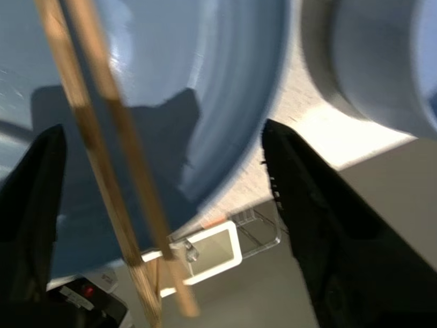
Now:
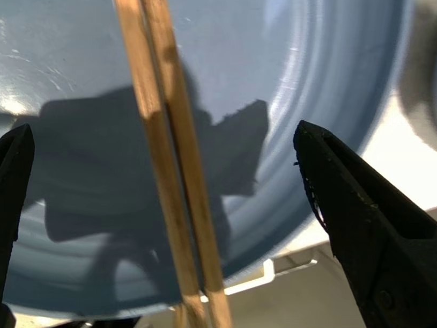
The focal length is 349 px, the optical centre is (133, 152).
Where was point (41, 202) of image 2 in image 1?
hidden
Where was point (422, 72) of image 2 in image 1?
[324, 46]
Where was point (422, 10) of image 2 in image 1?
out of view
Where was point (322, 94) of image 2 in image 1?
[236, 68]
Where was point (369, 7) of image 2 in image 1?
out of view
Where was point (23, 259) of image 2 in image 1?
out of view
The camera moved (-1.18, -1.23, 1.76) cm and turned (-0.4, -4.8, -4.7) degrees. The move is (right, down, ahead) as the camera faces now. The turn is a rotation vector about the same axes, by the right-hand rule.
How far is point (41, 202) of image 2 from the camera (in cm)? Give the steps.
Match in image 1: hidden, so can't triangulate
Depth ~ 14.3 cm
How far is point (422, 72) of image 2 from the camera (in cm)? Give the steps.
Match in image 1: (324, 46)
Lens distortion: too large to triangulate
Depth ~ 16.2 cm
